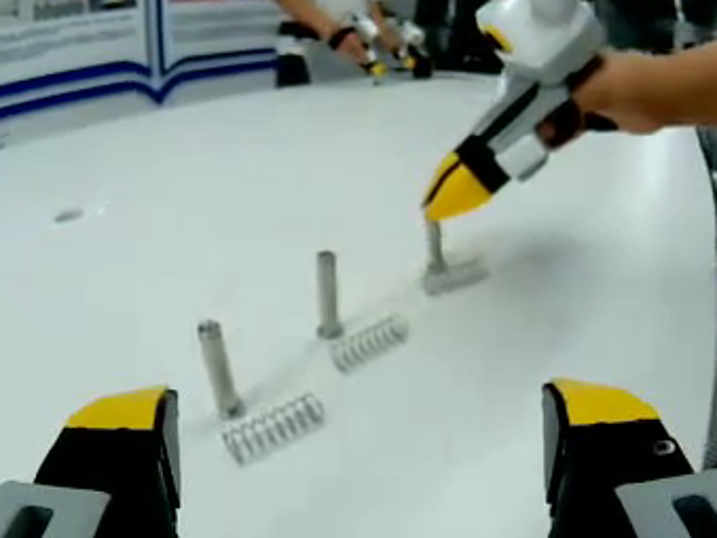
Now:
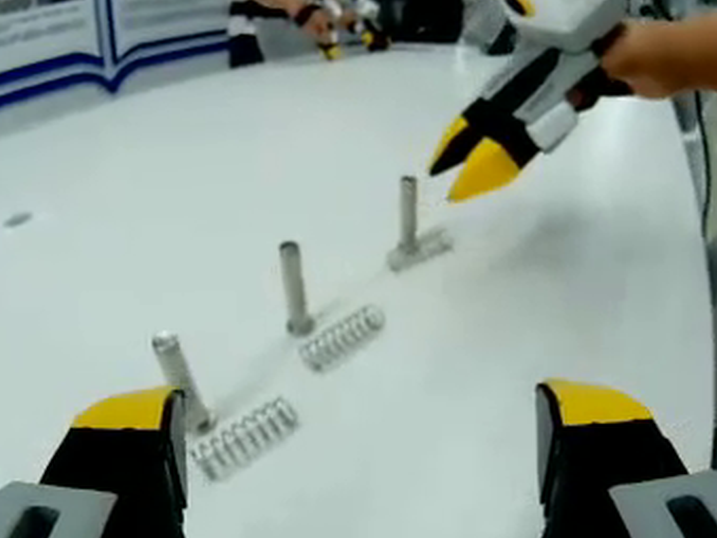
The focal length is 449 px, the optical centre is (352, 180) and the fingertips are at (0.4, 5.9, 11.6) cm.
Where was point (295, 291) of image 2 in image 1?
[327, 297]
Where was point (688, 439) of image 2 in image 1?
[692, 441]
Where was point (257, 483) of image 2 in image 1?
[280, 474]
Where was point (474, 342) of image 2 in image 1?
[493, 353]
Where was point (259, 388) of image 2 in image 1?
[288, 383]
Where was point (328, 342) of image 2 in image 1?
[355, 346]
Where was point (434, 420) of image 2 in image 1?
[449, 422]
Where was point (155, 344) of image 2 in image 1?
[200, 329]
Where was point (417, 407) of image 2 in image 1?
[434, 409]
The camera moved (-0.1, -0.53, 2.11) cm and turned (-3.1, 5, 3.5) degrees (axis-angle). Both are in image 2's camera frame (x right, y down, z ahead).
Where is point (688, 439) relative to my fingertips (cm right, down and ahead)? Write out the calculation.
Same point in image 1: (692, 441)
Lens distortion: too large to triangulate
Depth by eye ≈ 14.4 cm
Right of the camera ≈ 16.3 cm
Down from the camera ≈ 12.6 cm
Offset = (right, down, depth) - fingertips = (16.3, 12.6, 14.4) - (0.4, 5.9, 11.6) = (15.9, 6.7, 2.8) cm
Would closing now pinch that exact spot? no
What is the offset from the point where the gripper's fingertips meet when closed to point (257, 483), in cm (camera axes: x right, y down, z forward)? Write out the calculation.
Same point in image 1: (280, 474)
Lens distortion: too large to triangulate
Depth by eye ≈ 15.7 cm
Right of the camera ≈ -4.1 cm
Down from the camera ≈ 12.9 cm
Offset = (right, down, depth) - fingertips = (-4.1, 12.9, 15.7) - (0.4, 5.9, 11.6) = (-4.5, 7.0, 4.1) cm
Would closing now pinch that exact spot? no
